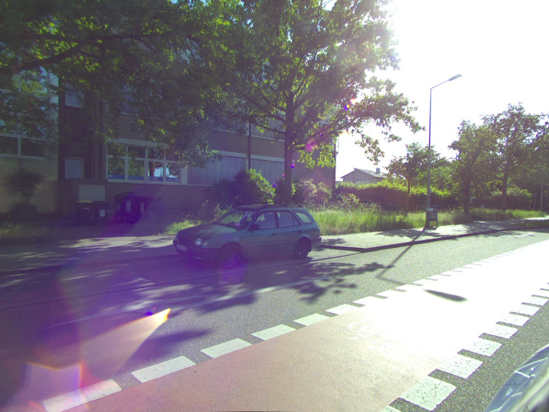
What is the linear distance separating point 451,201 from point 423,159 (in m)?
16.0

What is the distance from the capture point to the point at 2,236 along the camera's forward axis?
8.32 metres

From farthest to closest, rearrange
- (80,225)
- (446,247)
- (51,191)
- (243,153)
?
(243,153) > (51,191) > (80,225) > (446,247)

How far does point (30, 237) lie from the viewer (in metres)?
8.64

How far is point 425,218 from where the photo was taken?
2246cm

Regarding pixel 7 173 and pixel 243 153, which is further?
pixel 243 153

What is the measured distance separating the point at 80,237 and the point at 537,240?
57.5 ft

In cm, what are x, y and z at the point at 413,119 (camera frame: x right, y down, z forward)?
(678, -405, 1708)

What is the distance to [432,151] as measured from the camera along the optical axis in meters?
24.6

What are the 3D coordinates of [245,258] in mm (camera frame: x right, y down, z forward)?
(-762, 1305, 8852)

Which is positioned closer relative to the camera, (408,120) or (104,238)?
(104,238)

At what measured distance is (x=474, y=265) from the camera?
348 inches

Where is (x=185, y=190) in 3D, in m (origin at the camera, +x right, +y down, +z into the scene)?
(-5.77, -0.99, 21.64)

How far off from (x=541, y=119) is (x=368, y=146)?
105 feet

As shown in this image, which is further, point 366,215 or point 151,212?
point 366,215

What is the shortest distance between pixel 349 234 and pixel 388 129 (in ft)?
18.3

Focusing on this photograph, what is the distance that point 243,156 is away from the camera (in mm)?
24959

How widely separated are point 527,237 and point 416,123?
7088 millimetres

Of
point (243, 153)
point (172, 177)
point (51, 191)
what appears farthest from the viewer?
point (243, 153)

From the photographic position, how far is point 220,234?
24.8ft

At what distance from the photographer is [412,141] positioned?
25.0 metres

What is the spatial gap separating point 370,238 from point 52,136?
14.0 m

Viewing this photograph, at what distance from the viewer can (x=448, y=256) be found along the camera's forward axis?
10181 mm
